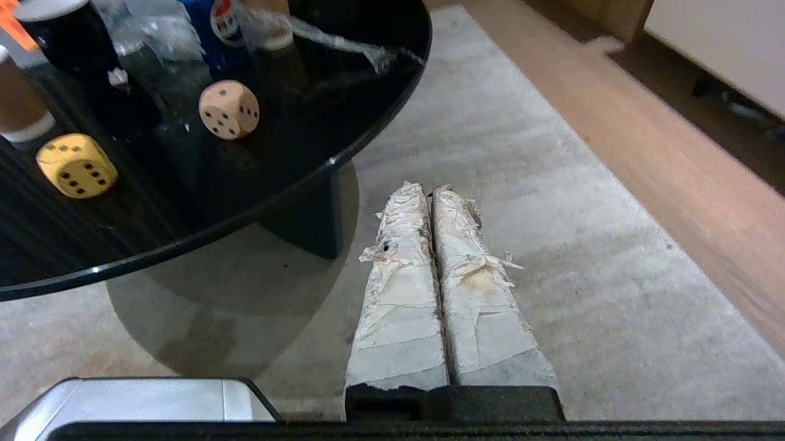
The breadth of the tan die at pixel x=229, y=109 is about 6.6 centimeters.
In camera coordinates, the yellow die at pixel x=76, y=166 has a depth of 39.7 centimeters.
